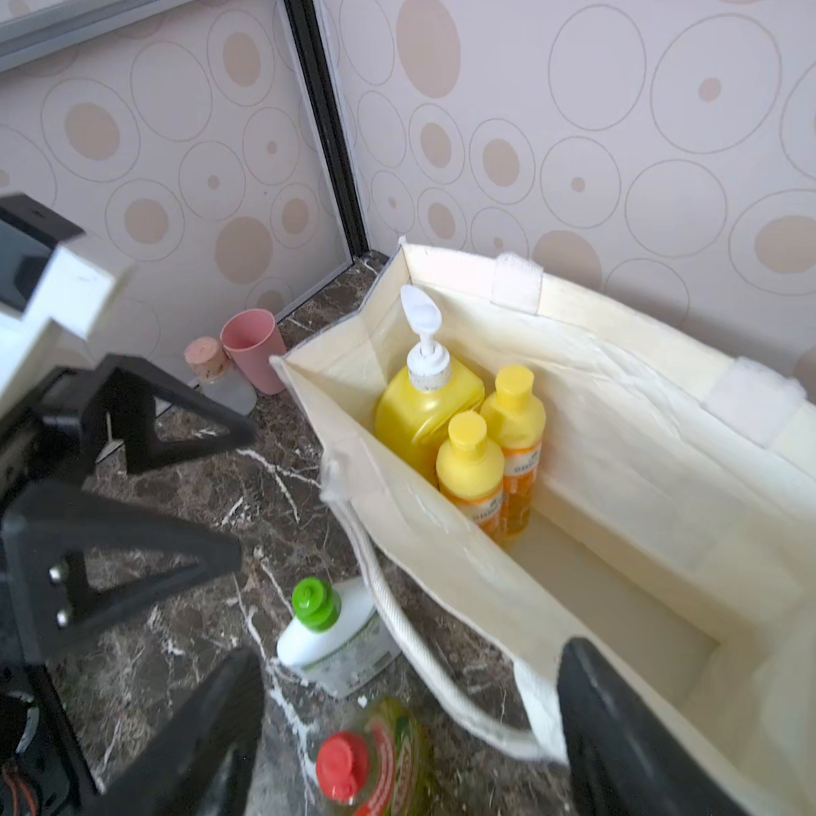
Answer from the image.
[request] The yellow-capped bottle at (x=468, y=463), left or right of the fingertips, and how much?
[reply] Probably 0.041 m right.
[request] is the bag at (x=727, y=531) left of the jaws
(Y/N)
[reply] N.
[request] Along the approach direction, how far is the yellow-capped bottle at (x=468, y=463) past the fingertips?
[reply] The yellow-capped bottle at (x=468, y=463): 0.219 m.
[request] What distance along the pointing axis separates the jaws from the bag at (x=727, y=531)?
[reply] Approx. 0.197 m.
